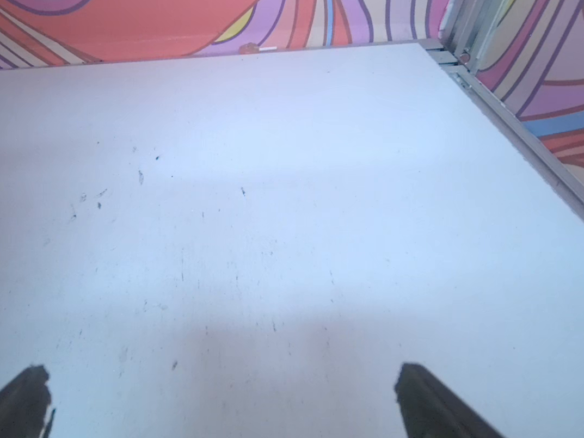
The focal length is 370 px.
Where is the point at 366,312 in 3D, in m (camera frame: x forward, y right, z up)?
(0.203, 0.036, -0.043)

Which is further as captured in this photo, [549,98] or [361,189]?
[549,98]

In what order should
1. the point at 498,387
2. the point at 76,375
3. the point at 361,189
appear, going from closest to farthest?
the point at 76,375
the point at 498,387
the point at 361,189

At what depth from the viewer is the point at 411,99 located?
0.329m

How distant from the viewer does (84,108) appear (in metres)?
0.285

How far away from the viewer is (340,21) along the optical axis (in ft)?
1.328

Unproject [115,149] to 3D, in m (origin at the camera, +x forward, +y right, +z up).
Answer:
(0.257, -0.136, 0.049)

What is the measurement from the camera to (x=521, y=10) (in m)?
0.378

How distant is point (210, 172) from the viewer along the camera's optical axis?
0.252 m

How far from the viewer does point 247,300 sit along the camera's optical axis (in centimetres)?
19.8

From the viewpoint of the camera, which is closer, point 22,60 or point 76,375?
point 76,375

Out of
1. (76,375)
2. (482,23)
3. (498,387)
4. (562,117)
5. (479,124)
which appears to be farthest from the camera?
(482,23)

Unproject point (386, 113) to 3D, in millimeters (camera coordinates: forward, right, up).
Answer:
(314, 75, 82)

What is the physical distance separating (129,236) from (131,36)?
25.6 cm

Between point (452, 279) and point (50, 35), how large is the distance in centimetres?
42.0

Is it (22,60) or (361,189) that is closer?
(361,189)

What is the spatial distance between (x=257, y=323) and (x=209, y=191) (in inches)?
3.58

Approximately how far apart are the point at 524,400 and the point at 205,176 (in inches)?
7.78

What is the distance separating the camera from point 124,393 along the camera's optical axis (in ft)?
0.536

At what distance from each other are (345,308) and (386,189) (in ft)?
0.299

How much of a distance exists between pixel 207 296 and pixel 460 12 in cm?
40.6

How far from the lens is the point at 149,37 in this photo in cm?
36.4

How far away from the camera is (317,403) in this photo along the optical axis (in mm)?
174
